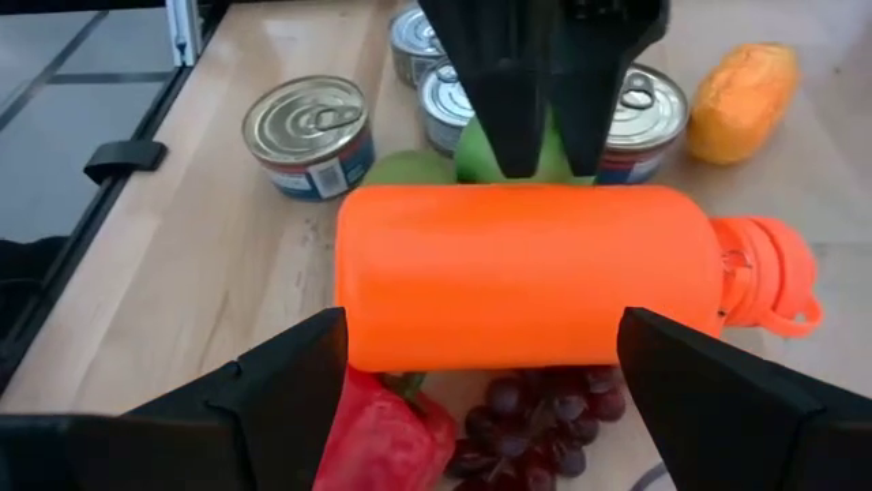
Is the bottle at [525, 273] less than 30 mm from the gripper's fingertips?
nope
